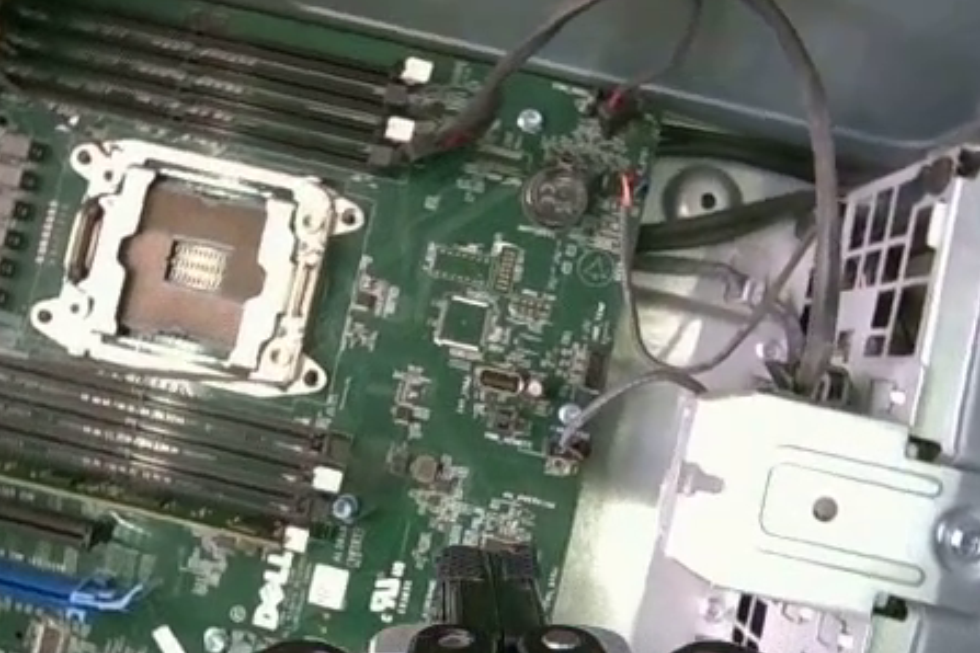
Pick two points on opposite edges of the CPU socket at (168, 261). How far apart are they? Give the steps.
Actual size ≈ 8.4 cm
Edges: (71, 240), (315, 294)
Size in the image = sqrt((315 - 71)^2 + (294 - 240)^2) = 250 px
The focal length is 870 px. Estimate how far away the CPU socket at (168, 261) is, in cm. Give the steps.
Distance from the camera = focal length * actual size / size in the image = 870 * 8.4 / 250 = 29.2 cm
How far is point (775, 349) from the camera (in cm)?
30.4
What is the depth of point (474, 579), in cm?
14.2
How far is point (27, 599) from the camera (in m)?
0.28
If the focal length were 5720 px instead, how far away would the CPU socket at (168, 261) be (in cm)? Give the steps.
Distance from the camera = focal length * actual size / size in the image = 5720 * 8.4 / 250 = 192.2 cm
